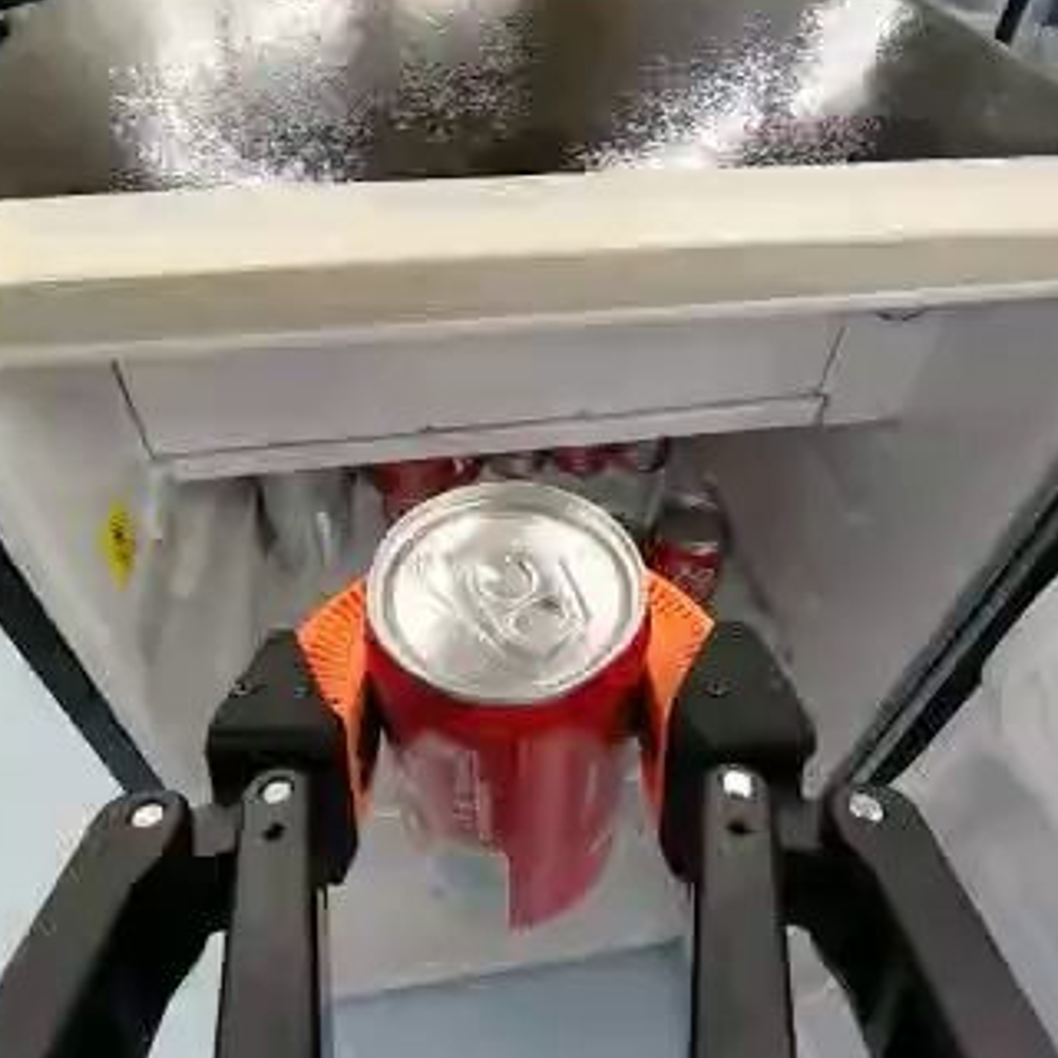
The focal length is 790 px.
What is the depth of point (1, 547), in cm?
26.9
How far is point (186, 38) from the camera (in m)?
0.340
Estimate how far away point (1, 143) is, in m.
0.260
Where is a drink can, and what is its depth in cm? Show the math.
Pixel: (504, 583)
Edges: (381, 705), (629, 705)
Span in the image = 629 - 381 = 248 px
Actual span ≈ 4.8 cm
Distance = focal length × actual span / span in the image = 790 × 4.8 / 248 = 15.3 cm
